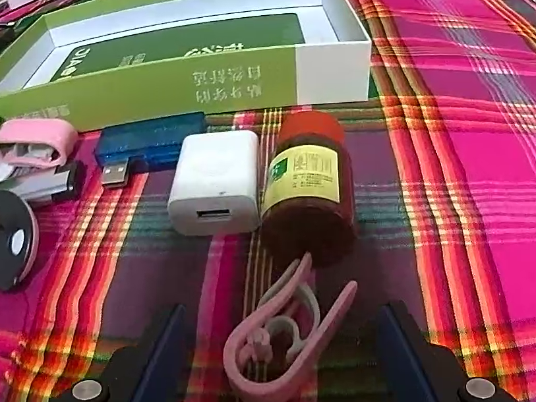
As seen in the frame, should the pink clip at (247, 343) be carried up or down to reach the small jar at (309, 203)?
up

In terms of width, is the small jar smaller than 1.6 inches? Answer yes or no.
yes

